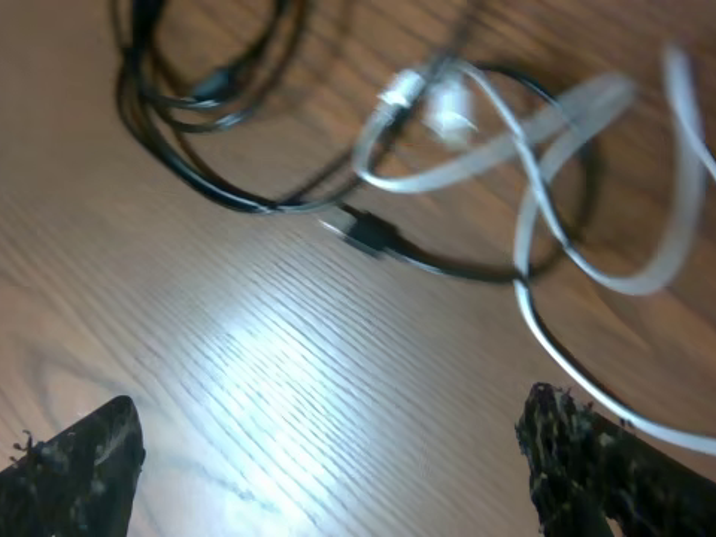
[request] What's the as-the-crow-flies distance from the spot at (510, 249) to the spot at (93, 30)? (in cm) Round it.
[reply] 26cm
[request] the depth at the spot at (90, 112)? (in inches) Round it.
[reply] 11in
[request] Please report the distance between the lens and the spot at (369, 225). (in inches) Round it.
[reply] 9in
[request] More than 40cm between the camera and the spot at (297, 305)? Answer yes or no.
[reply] no
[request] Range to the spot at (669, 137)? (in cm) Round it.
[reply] 21cm
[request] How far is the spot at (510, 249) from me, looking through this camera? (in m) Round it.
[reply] 0.22m
